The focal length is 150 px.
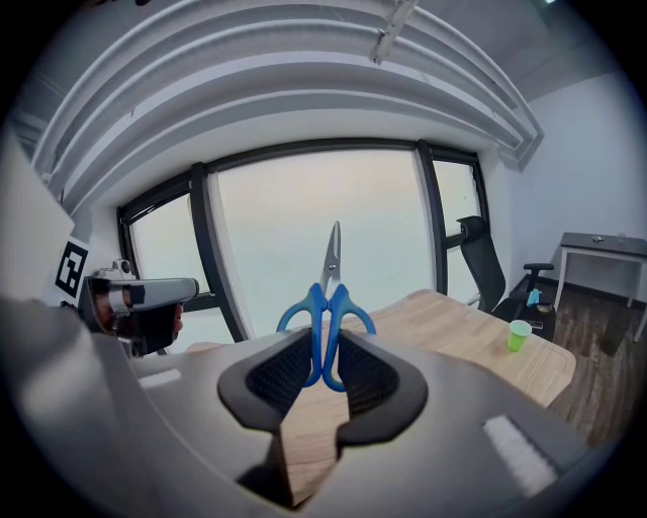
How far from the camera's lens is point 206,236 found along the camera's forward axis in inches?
31.63

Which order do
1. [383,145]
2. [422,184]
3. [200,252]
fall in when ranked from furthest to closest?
[422,184], [383,145], [200,252]

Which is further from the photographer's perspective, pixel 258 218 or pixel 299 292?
pixel 299 292

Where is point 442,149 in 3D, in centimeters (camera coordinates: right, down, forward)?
(105.4, -96.1, 100.3)

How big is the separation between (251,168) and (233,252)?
1.904 ft

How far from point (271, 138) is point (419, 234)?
1.277 meters

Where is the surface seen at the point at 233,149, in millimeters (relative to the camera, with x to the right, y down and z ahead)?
(-569, -661, 747)

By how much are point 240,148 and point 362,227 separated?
38.02 inches

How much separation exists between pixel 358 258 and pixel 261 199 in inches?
30.54

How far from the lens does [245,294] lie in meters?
0.984

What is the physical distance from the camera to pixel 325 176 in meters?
0.974

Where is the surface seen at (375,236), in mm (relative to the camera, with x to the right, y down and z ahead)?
(369, -145, 1079)

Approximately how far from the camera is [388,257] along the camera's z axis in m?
1.117

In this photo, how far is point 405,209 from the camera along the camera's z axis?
1.099m

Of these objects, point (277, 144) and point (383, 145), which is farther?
point (383, 145)

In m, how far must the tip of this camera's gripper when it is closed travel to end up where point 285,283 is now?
0.954

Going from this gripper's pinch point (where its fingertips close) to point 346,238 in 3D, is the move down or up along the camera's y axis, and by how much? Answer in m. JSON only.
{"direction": "up", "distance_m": 0.176}

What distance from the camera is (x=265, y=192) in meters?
0.925

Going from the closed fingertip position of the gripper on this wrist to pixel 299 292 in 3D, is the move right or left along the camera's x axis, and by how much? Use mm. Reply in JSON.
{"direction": "left", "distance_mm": 168}

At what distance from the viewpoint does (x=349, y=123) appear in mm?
748

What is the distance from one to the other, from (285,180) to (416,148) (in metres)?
1.102

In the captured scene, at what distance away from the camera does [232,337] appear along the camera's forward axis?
942mm

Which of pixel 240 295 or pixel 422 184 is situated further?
pixel 422 184

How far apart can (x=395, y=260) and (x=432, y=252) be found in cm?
38.9

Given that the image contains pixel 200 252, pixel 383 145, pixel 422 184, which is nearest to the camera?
pixel 200 252

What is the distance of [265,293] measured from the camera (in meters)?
1.003

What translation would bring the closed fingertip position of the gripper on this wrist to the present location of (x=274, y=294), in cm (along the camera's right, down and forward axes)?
(-34.3, 21.6, 90.6)
